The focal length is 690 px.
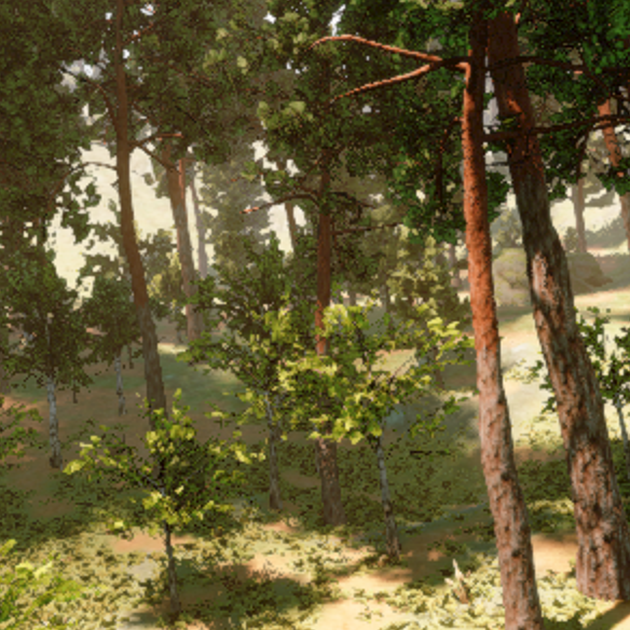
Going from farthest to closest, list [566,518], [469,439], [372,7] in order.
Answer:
[469,439] > [566,518] > [372,7]

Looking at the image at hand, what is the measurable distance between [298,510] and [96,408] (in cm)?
1741

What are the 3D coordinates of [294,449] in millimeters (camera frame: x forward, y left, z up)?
(32933, 1216, -6058)

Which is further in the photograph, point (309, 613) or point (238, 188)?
point (238, 188)

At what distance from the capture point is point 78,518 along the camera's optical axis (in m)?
25.3

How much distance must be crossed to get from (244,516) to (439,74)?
54.0 ft

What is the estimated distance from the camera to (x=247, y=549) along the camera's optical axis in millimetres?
22633

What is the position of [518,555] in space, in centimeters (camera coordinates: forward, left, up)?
(1440, -365, -442)

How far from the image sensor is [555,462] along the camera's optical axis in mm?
29236

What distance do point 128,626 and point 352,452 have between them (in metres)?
16.1

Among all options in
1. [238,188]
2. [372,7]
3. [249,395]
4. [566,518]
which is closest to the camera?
[372,7]

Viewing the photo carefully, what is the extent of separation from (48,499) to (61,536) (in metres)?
3.71

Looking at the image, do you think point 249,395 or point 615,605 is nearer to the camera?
point 615,605

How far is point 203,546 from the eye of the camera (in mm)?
22685

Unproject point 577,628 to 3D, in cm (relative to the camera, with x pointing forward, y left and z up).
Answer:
(1586, -508, -622)

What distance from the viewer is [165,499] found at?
1689 cm

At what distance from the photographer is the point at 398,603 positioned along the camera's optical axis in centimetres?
1813

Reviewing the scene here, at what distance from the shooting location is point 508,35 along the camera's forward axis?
16412mm

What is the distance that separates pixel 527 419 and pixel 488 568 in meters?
15.3

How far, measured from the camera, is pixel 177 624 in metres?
17.7

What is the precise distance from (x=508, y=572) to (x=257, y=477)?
1652 cm

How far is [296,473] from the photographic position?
30.4 metres

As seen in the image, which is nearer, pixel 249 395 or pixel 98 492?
pixel 249 395
